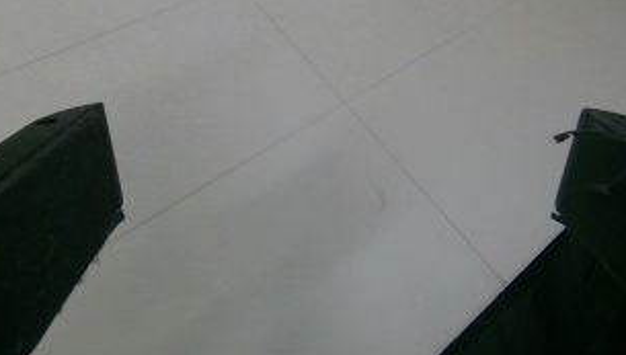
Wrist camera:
camera range to the spot at (362, 161) = 0.197 metres.
distance camera to the spot at (179, 335) = 0.153 metres.
the spot at (239, 271) distance from lens = 0.167 metres.
the spot at (103, 267) depth from viewpoint = 0.158 metres.
farther item, the spot at (11, 35) vs the spot at (372, 345) = The spot at (11, 35).
the spot at (503, 257) depth = 0.190 metres.
